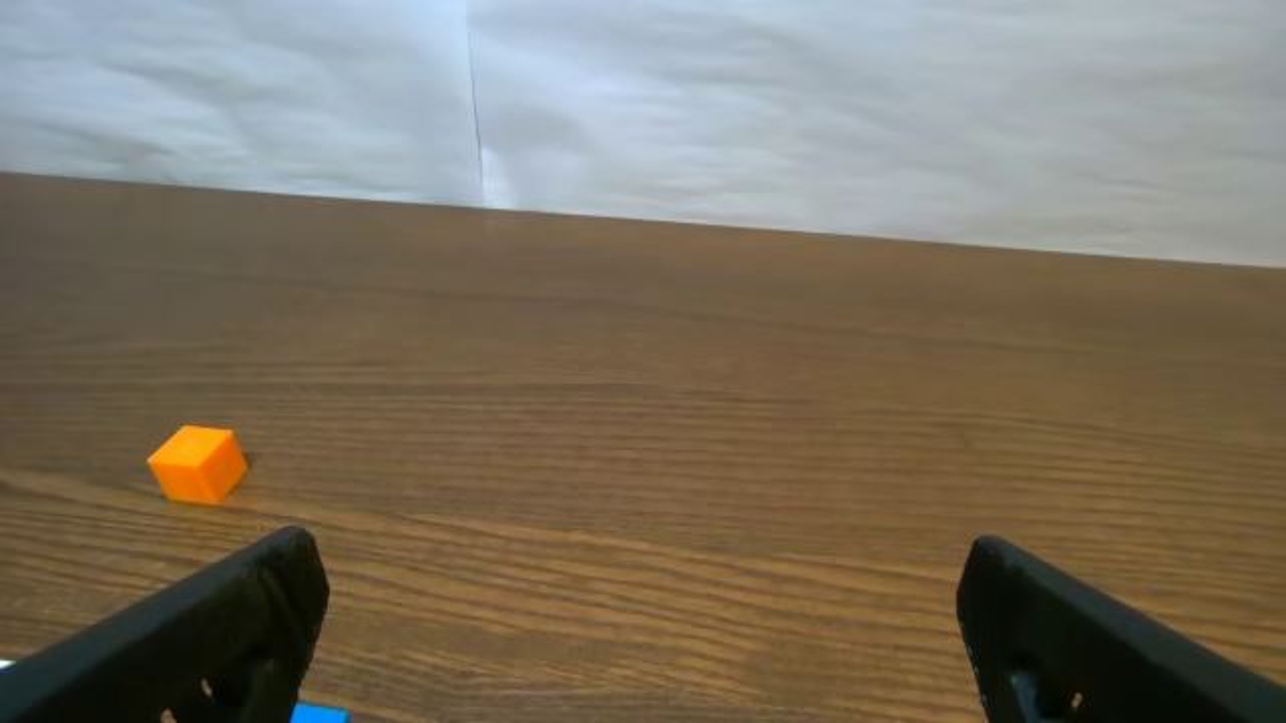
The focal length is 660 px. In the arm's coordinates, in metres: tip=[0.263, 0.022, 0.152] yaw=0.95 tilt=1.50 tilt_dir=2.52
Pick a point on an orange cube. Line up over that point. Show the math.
Orange cube: at (197, 462)
Spot straight below the gripper: below the image
Offset right in the image: about -0.210 m
Offset up in the image: about 0.165 m
Image right, in the arm's axes = (cos(yaw), sin(yaw)) = (cos(0.95), sin(0.95)) = (0.582, 0.813)
Image up, in the arm's axes = (-sin(yaw), cos(yaw)) = (-0.813, 0.582)
Move = offset right * image right + offset up * image up = -0.210 * (0.582, 0.813) + 0.165 * (-0.813, 0.582) = (-0.256, -0.075) m
Target = tip + move = (0.263, 0.022) + (-0.256, -0.075) = (0.007, -0.053) m
Length of the move = sqrt((-0.256)^2 + (-0.075)^2) = 0.267 m
Lined up before moving (within 0.02 m)? 0.267 >= 0.02, so no
